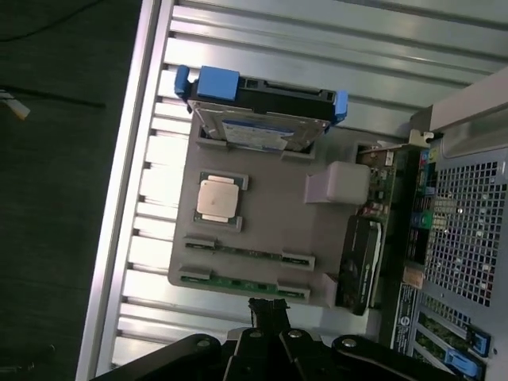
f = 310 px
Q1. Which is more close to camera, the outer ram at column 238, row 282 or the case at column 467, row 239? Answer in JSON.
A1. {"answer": "case"}

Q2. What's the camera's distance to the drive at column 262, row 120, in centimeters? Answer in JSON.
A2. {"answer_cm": 23}

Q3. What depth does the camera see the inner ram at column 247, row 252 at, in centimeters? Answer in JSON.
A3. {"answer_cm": 35}

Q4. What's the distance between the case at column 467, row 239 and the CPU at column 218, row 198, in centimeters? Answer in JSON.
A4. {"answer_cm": 24}

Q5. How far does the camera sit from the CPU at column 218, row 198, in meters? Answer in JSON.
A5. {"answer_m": 0.35}

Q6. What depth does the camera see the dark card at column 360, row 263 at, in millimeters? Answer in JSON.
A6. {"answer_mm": 293}

